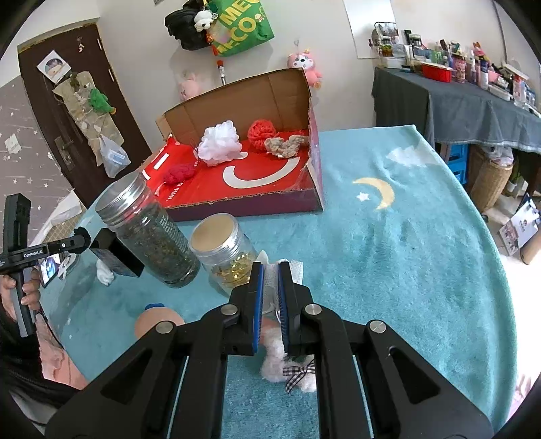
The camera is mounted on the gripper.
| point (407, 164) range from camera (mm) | 256 |
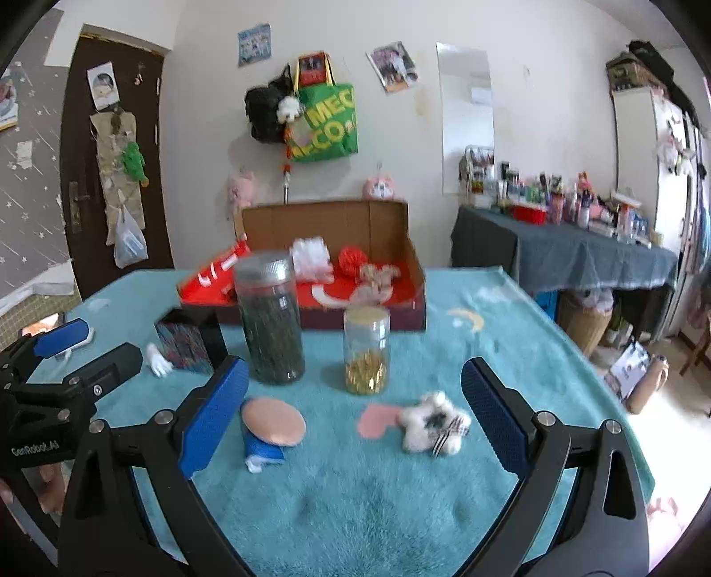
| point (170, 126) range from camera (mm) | 1283 |
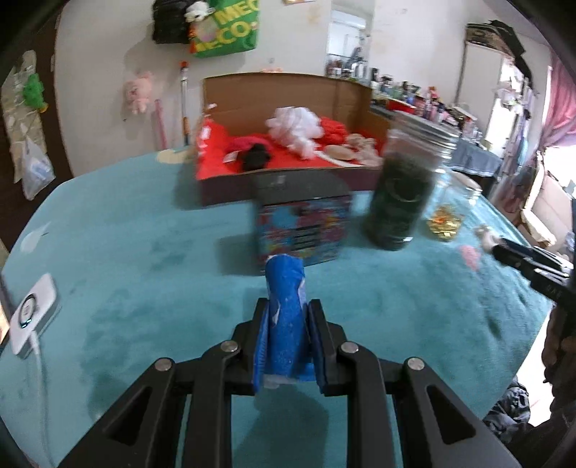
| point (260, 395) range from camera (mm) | 109 |
